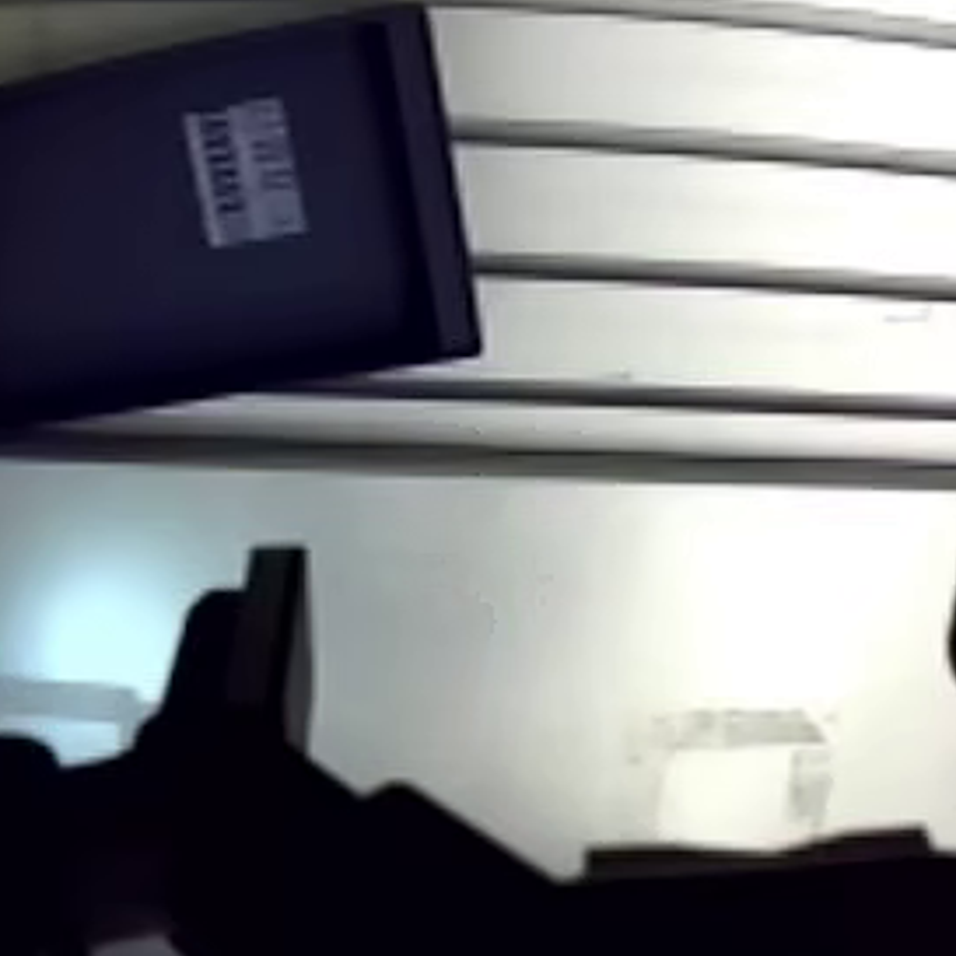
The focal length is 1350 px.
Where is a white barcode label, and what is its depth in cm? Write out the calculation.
Location: (243, 152)
Edge pixels: (233, 107), (257, 238)
Size in pixels = √((257 - 233)² + (238 - 107)²) = 133 px
True size ≈ 4.9 cm
Depth = focal length × true size / size in pixels = 1350 × 4.9 / 133 = 49.7 cm
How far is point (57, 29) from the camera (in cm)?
46.6
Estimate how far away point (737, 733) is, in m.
0.56
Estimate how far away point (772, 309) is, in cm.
50.2
